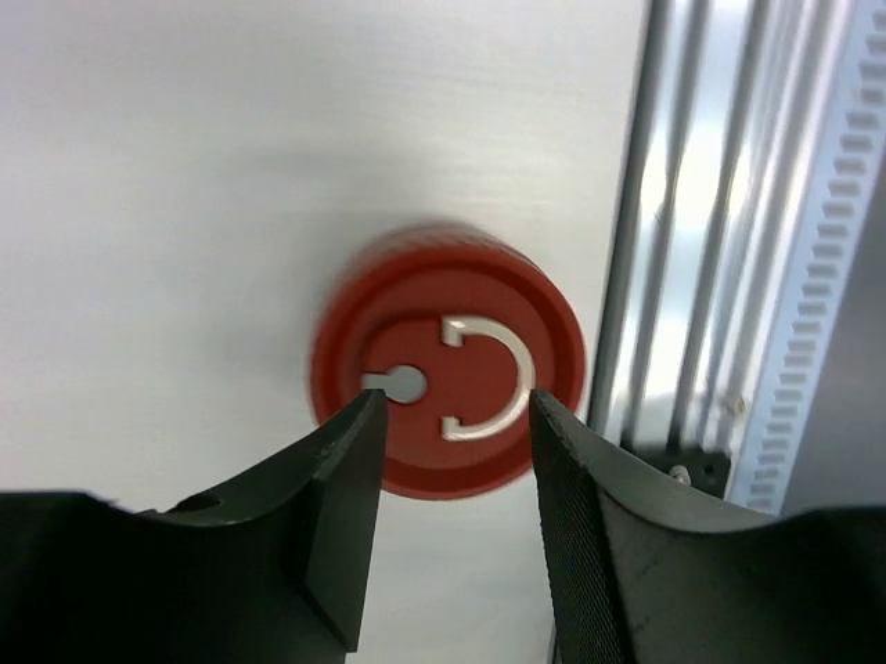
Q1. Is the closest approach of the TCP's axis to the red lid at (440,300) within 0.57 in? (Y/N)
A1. N.

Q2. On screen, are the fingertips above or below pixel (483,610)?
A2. Above.

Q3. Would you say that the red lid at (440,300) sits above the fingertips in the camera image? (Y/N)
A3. Y.

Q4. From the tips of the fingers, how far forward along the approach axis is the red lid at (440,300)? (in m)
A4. 0.066

